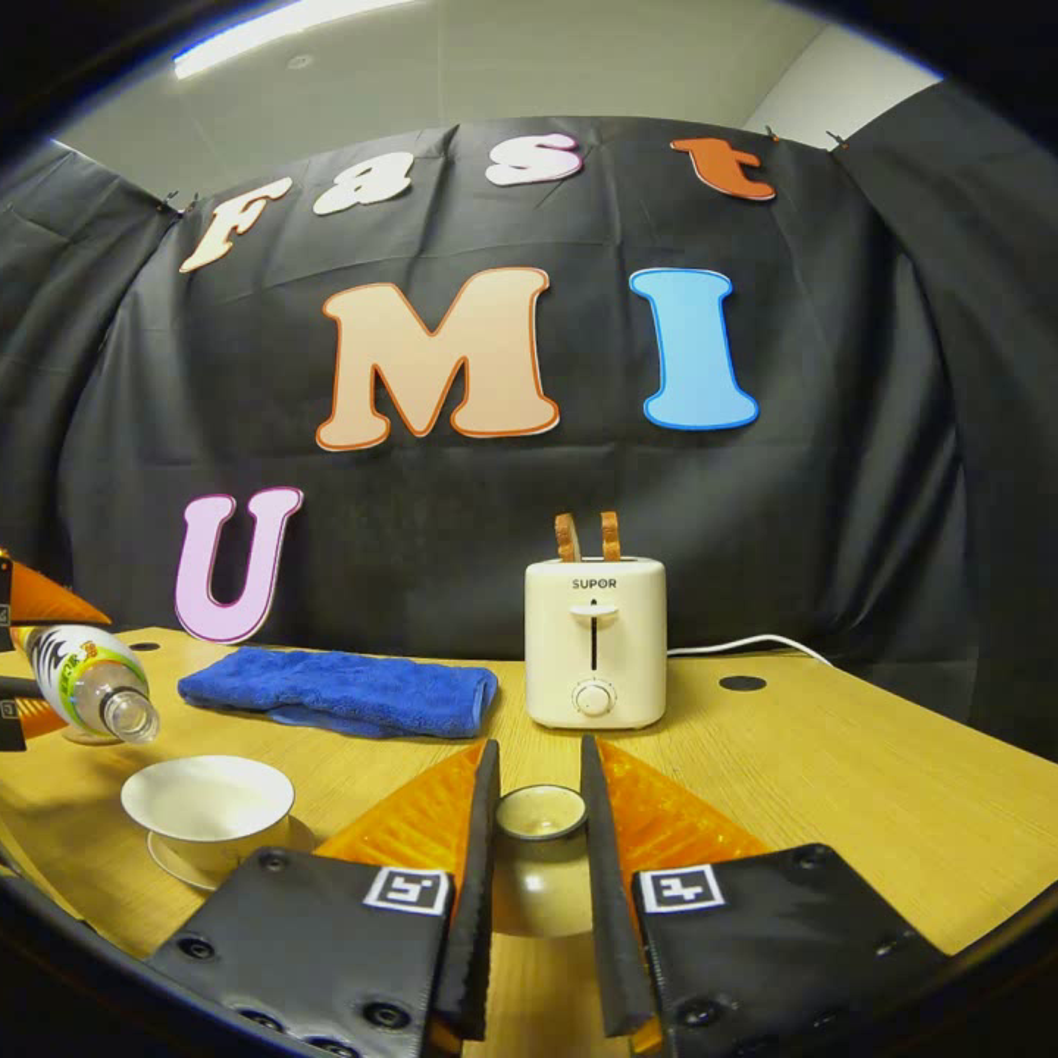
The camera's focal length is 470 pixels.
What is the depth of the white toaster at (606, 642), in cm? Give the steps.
Physical span ~ 12.4 cm
Edge pixels: (525, 642), (666, 642)
Apparent span = 666 - 525 = 141 px
Depth = focal length * physical span / apparent span = 470 * 12.4 / 141 = 41.3 cm
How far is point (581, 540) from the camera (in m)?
0.651
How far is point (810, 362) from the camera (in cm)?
56.9
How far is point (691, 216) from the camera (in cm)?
59.0
